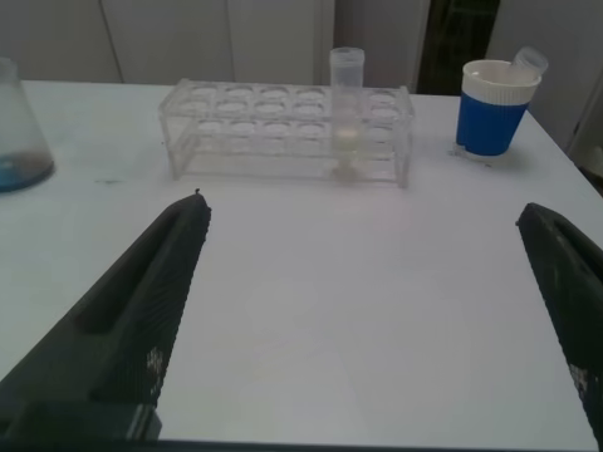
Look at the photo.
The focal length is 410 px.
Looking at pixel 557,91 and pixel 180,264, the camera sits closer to pixel 180,264.
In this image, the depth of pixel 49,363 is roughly 7.2 cm.
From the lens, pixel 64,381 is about 6.9 cm away.
